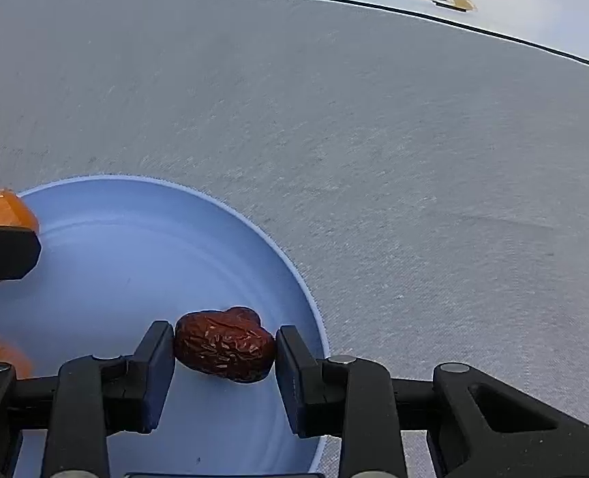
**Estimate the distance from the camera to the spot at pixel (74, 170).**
27.4 centimeters

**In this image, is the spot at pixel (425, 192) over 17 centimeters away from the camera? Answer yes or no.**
yes

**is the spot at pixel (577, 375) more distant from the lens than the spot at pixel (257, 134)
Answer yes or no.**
no

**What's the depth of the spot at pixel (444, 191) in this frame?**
29.9 centimeters

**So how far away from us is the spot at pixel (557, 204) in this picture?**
30.8 centimeters

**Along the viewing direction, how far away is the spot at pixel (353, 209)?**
28.3 centimeters

